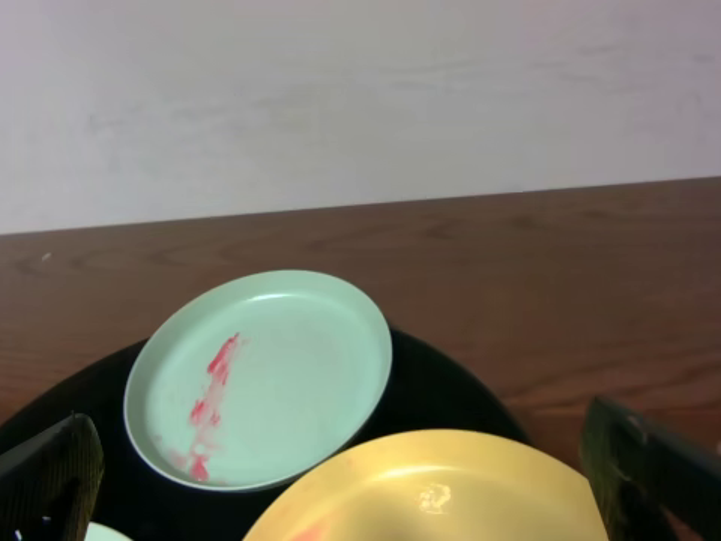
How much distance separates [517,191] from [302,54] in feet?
0.972

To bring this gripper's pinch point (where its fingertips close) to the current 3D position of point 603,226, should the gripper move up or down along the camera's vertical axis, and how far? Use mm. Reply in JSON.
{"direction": "up", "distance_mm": 79}

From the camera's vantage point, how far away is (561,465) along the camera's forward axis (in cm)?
23.9

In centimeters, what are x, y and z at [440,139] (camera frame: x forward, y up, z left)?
(57.0, 15.2, -9.2)

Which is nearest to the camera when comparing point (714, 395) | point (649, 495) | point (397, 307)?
point (649, 495)

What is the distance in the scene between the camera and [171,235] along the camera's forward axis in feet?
1.994

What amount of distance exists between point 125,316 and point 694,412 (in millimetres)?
455

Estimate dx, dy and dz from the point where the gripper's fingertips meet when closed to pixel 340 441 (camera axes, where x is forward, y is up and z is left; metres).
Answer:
(0.194, -0.066, 0.005)

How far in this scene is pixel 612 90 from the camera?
1.772ft

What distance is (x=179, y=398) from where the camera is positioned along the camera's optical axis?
32.5 centimetres

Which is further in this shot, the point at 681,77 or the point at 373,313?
the point at 681,77

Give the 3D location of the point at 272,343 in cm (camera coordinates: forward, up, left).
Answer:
(36.0, -5.4, 6.6)

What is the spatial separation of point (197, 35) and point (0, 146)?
328 millimetres

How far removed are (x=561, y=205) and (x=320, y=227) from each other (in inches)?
10.69

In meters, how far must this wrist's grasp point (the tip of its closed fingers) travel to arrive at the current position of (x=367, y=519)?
0.180

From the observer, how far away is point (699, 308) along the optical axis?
38.3 cm

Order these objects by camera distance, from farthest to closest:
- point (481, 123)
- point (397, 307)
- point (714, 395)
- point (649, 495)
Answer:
1. point (481, 123)
2. point (397, 307)
3. point (714, 395)
4. point (649, 495)

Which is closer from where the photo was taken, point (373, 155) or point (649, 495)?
point (649, 495)

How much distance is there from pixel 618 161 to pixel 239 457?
1.718ft

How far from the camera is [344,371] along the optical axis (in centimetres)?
33.3

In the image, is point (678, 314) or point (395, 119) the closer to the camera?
point (678, 314)

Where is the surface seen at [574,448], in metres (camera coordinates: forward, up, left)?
(0.288, -0.102, -0.123)

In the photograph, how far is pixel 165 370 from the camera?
0.342 meters

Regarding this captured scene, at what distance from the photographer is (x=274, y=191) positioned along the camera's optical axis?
0.616m

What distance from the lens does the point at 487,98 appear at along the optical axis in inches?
21.60

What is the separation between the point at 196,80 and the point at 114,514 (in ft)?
1.517

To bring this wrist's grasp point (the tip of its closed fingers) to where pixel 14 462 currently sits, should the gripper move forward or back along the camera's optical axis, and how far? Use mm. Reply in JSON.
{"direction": "back", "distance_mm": 25}
